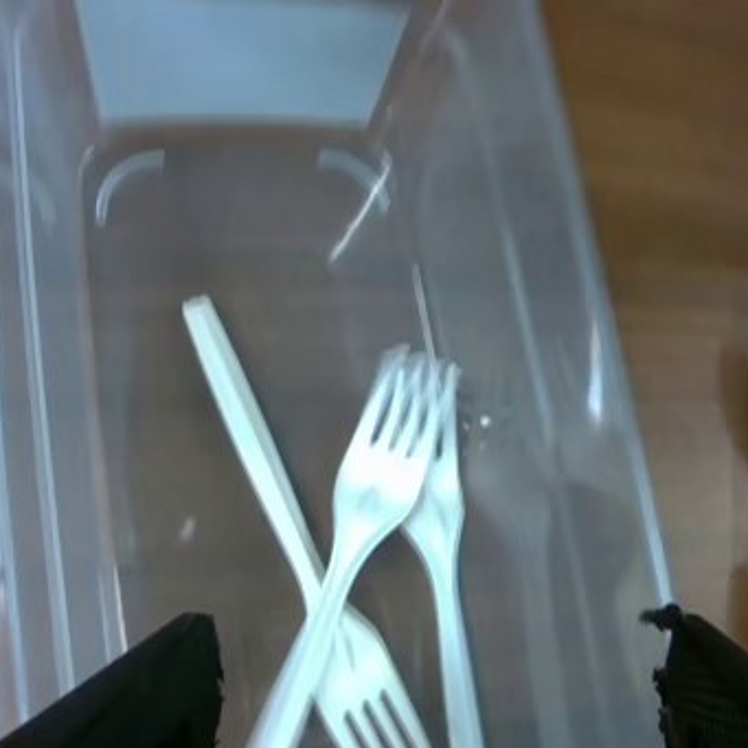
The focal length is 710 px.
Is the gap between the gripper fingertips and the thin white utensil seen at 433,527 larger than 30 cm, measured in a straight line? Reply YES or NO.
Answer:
NO
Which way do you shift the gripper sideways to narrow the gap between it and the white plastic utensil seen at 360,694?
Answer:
Left
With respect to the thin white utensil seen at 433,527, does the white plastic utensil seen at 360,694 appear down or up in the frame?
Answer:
Down
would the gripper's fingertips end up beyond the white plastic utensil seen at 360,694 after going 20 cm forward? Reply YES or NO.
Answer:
YES
